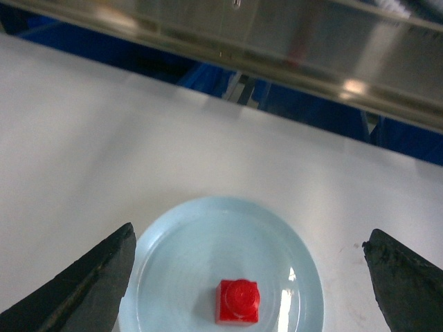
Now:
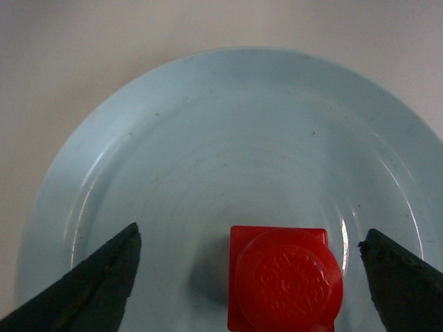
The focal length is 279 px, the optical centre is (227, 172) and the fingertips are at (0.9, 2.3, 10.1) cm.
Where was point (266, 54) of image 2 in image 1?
[235, 200]
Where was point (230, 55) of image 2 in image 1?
[218, 199]
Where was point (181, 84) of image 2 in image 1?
[192, 210]
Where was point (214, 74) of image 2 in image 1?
[209, 206]
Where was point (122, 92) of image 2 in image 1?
[166, 214]
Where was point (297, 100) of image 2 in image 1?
[248, 221]
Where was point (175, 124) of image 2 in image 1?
[188, 229]
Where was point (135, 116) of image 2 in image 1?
[169, 225]
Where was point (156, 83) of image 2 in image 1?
[181, 209]
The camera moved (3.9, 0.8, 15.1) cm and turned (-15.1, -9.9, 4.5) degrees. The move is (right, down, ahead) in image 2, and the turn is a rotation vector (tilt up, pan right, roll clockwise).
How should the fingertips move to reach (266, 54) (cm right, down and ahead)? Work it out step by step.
In image 1: (235, 200)
Lens distortion: small
Corrected for the turn = (235, 200) rotated by (15.1, 9.9, -4.5) degrees = (284, 123)
Shift in y = 123 - 54 = 69 px
Pixels from centre = 123 - 172 = -49 px
Depth = (focal length * move down - pixels from centre * move ahead) / shift = (279 * 0.8 - (-49) * 15.1) / 69 = (223.2 - (-739.9)) / 69 = 963.1 / 69 = 14.0 cm
Right of the camera = (x - centre x) * depth / focal length = (266 - 227) * 14.0 / 279 = 2.0 cm
Down from the camera = (y - centre y) * depth / focal length = (54 - 172) * 14.0 / 279 = -5.9 cm
From the fingertips = (right, down, depth) - fingertips = (2.0, -5.9, 14.0) - (0.9, 2.3, 10.1) = (1.1, -8.2, 3.9) cm
Is that point where the fingertips would close? no
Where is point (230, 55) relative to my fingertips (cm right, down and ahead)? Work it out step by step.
In image 1: (218, 199)
Lens distortion: small
Corrected for the turn = (218, 199) rotated by (15.1, 9.9, -4.5) degrees = (266, 123)
Shift in y = 123 - 55 = 68 px
Pixels from centre = 123 - 172 = -49 px
Depth = (focal length * move down - pixels from centre * move ahead) / shift = (279 * 0.8 - (-49) * 15.1) / 68 = (223.2 - (-739.9)) / 68 = 963.1 / 68 = 14.2 cm
Right of the camera = (x - centre x) * depth / focal length = (230 - 227) * 14.2 / 279 = 0.2 cm
Down from the camera = (y - centre y) * depth / focal length = (55 - 172) * 14.2 / 279 = -6.0 cm
From the fingertips = (right, down, depth) - fingertips = (0.2, -6.0, 14.2) - (0.9, 2.3, 10.1) = (-0.7, -8.3, 4.1) cm
Is that point where the fingertips would close? no
